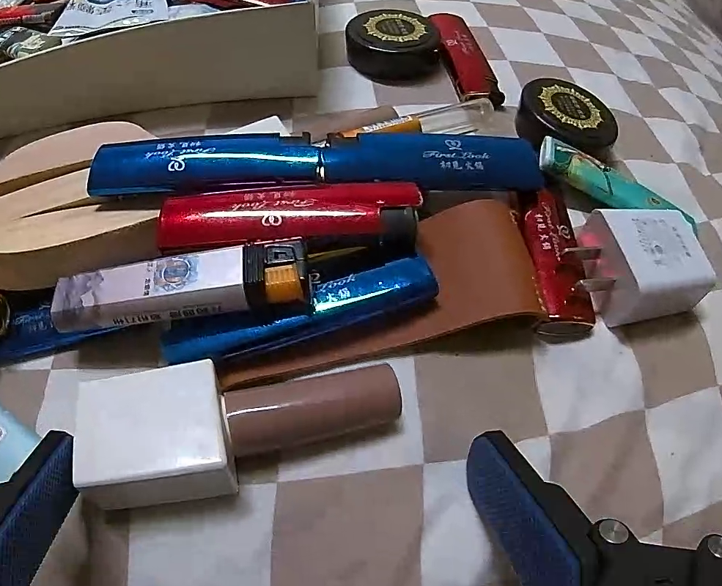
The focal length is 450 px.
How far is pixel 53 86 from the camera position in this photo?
0.534 feet

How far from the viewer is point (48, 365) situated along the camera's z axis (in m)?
0.122

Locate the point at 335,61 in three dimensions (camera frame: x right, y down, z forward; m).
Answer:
(-0.009, -0.120, 0.213)

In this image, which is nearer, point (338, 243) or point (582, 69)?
point (338, 243)

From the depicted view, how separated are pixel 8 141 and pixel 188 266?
174mm

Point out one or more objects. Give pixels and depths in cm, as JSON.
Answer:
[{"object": "white block", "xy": [154, 436], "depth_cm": 9.5}, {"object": "brown cylinder", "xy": [311, 410], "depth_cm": 11.0}]

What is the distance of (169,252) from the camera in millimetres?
127

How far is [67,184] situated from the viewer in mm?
141

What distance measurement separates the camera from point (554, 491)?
0.084 m

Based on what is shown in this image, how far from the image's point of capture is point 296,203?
13.0 centimetres

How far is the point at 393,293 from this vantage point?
127mm

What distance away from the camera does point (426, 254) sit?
141 mm

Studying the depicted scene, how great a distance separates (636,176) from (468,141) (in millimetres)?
96

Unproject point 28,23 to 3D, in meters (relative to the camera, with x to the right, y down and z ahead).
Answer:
(-0.201, -0.179, 0.192)

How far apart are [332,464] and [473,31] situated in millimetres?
246

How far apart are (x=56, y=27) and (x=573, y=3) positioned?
0.362m

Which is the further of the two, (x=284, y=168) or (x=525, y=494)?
(x=284, y=168)

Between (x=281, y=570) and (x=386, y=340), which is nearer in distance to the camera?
(x=281, y=570)
